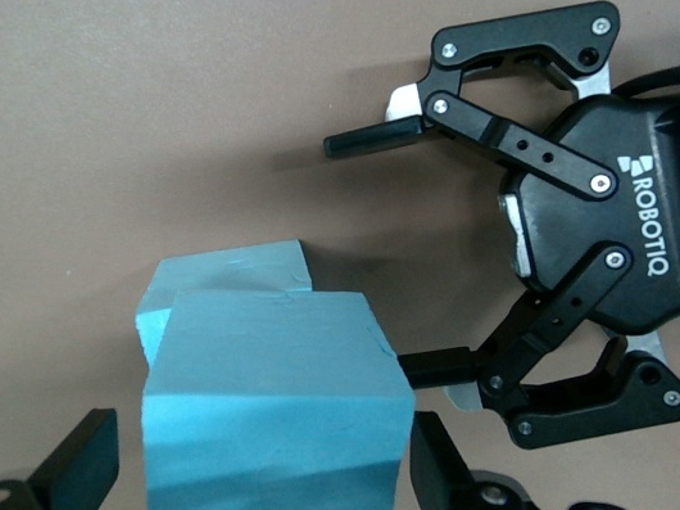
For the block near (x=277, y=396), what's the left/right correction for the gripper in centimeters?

0.6 centimetres right

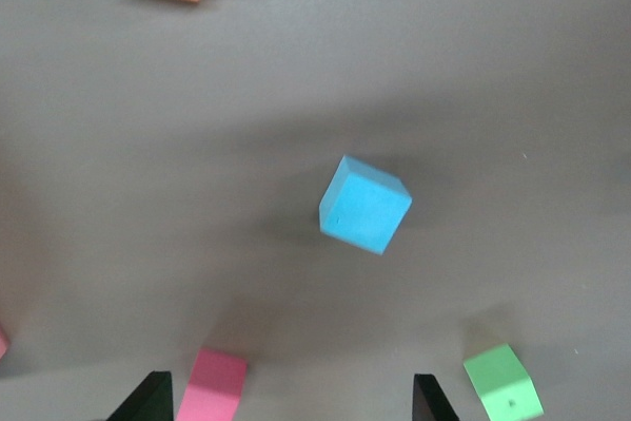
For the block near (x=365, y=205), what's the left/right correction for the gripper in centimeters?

4.8 centimetres right

